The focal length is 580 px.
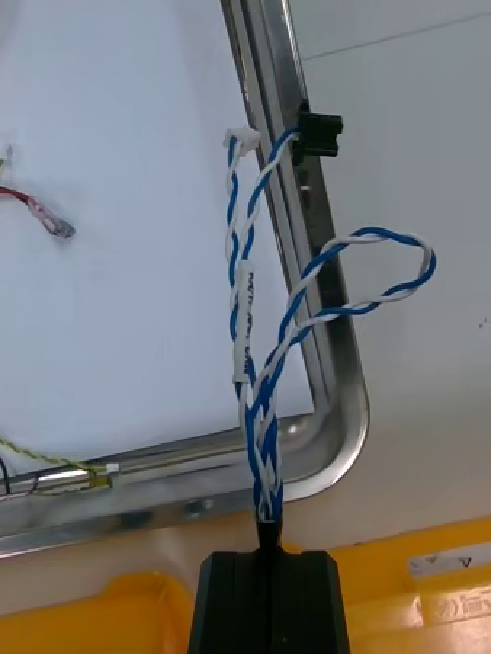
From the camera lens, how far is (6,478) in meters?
0.298

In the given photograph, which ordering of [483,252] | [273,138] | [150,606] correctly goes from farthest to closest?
[150,606], [483,252], [273,138]

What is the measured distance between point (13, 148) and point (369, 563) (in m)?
0.258

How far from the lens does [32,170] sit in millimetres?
264

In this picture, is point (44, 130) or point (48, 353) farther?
point (48, 353)

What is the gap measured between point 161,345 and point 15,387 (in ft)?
0.249

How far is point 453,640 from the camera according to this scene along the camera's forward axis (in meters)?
0.305

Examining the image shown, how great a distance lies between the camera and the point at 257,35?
229mm

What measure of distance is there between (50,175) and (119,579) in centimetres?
20.7

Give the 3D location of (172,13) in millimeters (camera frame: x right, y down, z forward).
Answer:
(-33, -139, 247)

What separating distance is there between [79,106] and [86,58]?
2.1cm

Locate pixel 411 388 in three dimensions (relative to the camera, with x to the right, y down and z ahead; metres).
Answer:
(0.082, 0.030, 0.283)

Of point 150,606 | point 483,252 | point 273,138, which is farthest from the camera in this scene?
point 150,606

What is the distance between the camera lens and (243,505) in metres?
0.266

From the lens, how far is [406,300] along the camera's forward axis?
0.274 meters

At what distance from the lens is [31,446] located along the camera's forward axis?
0.965 feet

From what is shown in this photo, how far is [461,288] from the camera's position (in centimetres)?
27.1

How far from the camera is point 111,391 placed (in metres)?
0.286

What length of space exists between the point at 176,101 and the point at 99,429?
0.162m

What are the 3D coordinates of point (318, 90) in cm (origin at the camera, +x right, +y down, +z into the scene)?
(3.3, -10.8, 25.4)

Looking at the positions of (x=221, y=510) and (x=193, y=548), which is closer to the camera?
(x=221, y=510)

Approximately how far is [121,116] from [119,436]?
0.504 feet

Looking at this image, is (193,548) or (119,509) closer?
(119,509)
